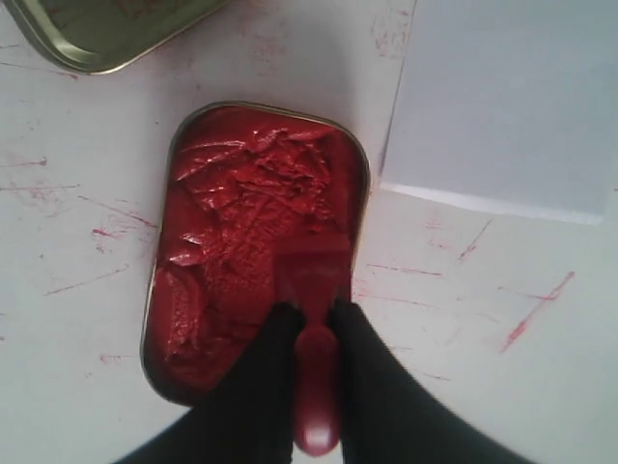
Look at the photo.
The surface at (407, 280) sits 22.5 cm from the camera.
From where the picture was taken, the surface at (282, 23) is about 20.5 cm away.
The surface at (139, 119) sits 20.8 cm from the camera.
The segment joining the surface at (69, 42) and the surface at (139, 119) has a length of 4.0 cm.
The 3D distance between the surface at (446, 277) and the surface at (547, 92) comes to 9.5 cm.
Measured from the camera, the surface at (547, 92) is 21.4 cm away.
